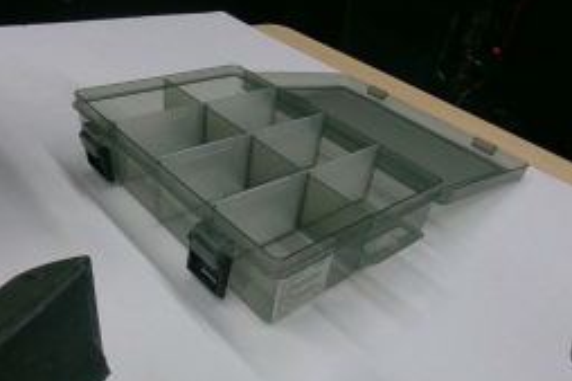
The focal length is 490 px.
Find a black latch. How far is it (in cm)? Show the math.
Pixel: (210, 262)
Edge pixels: (189, 237), (229, 277)
Span in the image = √((229 - 189)² + (277 - 237)²) = 57 px
Real span ≈ 2.8 cm
Distance from the camera = focal length × real span / span in the image = 490 × 2.8 / 57 = 24.1 cm
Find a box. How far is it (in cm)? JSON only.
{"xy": [287, 167], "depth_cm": 27.7}
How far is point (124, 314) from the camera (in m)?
0.226
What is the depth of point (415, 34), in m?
1.637
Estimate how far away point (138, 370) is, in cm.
20.4
